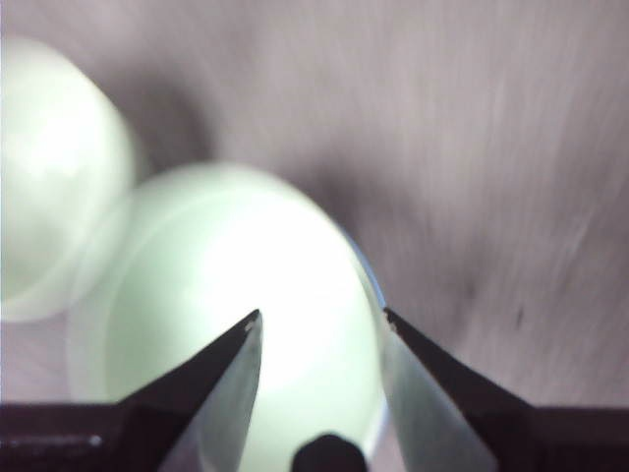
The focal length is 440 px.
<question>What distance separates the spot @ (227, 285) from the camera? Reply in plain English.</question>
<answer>That's 23.0 cm.</answer>
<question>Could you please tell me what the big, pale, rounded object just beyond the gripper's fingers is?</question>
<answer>A pale green dish</answer>
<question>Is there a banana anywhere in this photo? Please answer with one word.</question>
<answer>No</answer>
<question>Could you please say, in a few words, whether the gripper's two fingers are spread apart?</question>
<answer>Yes, they are apart</answer>
